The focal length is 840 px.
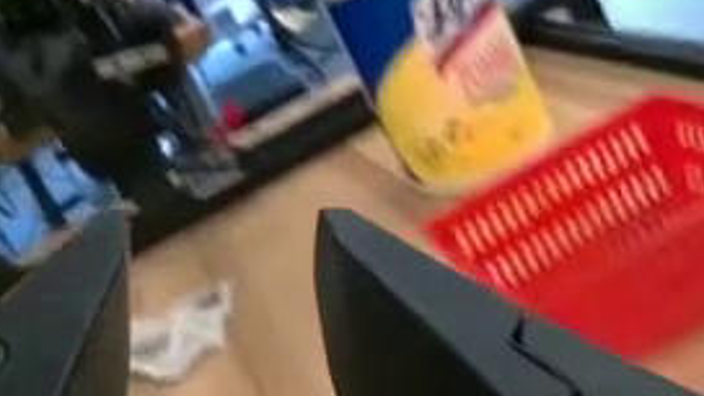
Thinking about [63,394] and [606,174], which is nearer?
[63,394]

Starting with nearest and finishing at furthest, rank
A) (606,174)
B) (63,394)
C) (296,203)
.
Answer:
(63,394), (606,174), (296,203)

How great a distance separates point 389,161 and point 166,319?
22.3 centimetres

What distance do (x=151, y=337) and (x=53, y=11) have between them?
243 millimetres

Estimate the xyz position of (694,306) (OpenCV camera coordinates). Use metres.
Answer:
(0.142, 0.045, 0.407)

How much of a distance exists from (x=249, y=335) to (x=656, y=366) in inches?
9.70

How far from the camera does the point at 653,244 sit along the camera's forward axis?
380 millimetres

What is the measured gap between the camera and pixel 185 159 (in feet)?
2.636

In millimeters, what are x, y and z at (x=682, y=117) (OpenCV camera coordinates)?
(164, -43, 476)

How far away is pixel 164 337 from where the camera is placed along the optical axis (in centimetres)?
59.5

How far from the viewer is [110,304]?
80 millimetres

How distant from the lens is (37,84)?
0.540 m

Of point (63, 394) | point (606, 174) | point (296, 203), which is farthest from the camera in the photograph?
point (296, 203)

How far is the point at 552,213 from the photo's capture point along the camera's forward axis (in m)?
0.484

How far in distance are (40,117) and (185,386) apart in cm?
19.7

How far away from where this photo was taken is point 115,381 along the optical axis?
90mm

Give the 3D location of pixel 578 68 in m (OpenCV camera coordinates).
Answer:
(0.174, -0.105, 0.717)

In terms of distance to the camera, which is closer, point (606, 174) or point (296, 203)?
point (606, 174)

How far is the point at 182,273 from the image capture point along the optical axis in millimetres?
686

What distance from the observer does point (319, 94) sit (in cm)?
91.1

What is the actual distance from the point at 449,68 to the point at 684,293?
0.215 m

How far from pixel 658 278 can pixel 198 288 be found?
35.7 cm
